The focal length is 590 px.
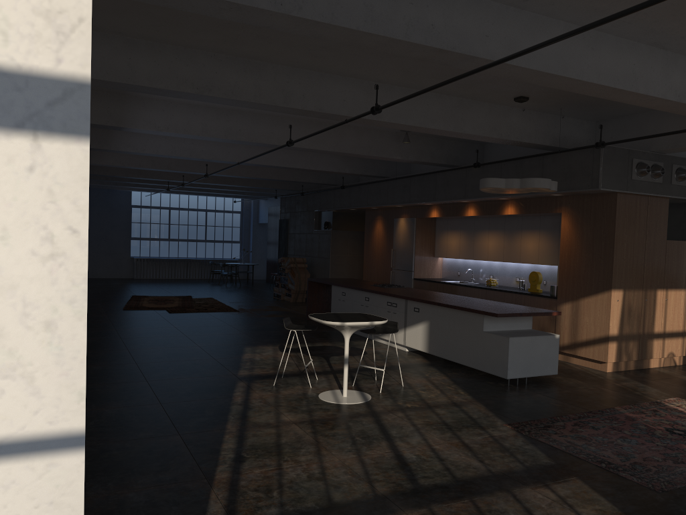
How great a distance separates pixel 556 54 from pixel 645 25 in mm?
898

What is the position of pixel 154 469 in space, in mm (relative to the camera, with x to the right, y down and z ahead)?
(-1666, 1552, 4626)

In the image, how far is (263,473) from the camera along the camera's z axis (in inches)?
182

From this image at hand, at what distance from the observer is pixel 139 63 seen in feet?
21.5

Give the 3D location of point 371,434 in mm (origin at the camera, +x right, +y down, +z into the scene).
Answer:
(32, 1566, 5679)

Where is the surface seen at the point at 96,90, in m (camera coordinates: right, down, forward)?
(-4.09, -2.72, 8.94)

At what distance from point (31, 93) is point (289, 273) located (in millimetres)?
16577

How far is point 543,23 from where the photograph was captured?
17.9 feet

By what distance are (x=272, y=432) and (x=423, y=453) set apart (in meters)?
1.46

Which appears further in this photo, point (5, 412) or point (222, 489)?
point (222, 489)

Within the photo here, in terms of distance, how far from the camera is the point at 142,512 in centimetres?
391

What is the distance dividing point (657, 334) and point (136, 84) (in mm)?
8287

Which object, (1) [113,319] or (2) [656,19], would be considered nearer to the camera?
(2) [656,19]

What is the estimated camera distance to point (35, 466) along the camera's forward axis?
3.83 ft

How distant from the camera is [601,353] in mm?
9010

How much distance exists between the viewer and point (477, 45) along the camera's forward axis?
5.13 m

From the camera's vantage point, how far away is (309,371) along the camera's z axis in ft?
27.3

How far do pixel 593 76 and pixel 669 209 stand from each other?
5705mm

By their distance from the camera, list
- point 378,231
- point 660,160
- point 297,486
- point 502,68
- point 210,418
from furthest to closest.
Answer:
point 378,231, point 660,160, point 210,418, point 502,68, point 297,486

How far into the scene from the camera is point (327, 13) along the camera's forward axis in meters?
4.47

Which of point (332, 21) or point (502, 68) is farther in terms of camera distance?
point (502, 68)

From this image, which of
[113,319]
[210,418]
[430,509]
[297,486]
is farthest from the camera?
[113,319]

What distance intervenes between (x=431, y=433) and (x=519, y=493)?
4.68 ft
